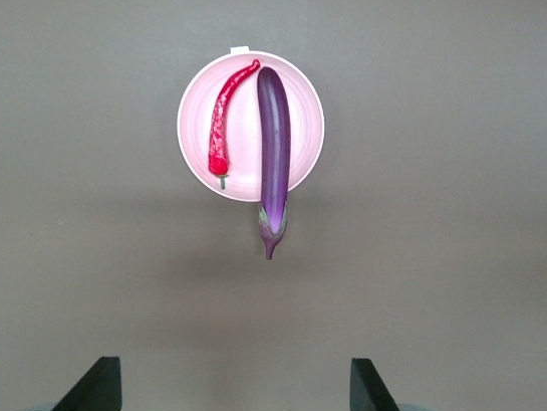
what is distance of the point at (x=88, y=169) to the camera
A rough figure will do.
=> 54 centimeters
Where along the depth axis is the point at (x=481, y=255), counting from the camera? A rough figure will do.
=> 62 centimeters
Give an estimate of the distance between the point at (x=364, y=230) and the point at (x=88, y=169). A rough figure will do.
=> 41 centimeters
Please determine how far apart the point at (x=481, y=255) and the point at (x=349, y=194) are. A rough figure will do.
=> 24 centimeters
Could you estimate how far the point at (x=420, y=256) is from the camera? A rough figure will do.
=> 61 centimeters
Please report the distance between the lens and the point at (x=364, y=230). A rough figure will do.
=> 59 centimeters
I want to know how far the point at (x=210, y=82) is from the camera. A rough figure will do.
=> 52 centimeters
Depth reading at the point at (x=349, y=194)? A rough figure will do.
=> 58 centimeters
